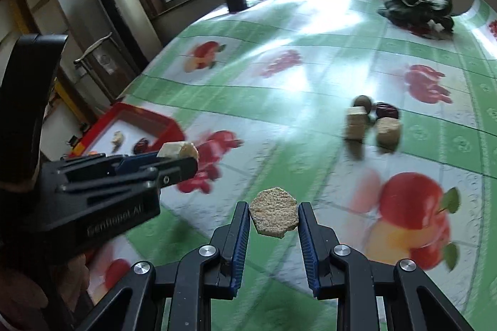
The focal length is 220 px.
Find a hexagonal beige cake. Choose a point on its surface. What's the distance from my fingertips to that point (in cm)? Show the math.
Where the fingertips would meet: pixel (271, 214), depth: about 12.9 cm
Hexagonal beige cake: pixel (272, 208), depth: about 11.6 cm
Ahead = object depth - fingertip depth = 11.6 - 12.9 = -1.3 cm
Right of the fingertips: about 0.0 cm
Down from the fingertips: about -0.7 cm
Distance = sqrt(ahead^2 + right^2 + down^2) = sqrt((-1.3)^2 + 0.0^2 + (-0.7)^2) = 1.5 cm
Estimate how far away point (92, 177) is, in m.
0.132
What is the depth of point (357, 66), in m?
0.270
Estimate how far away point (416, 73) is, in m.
0.233
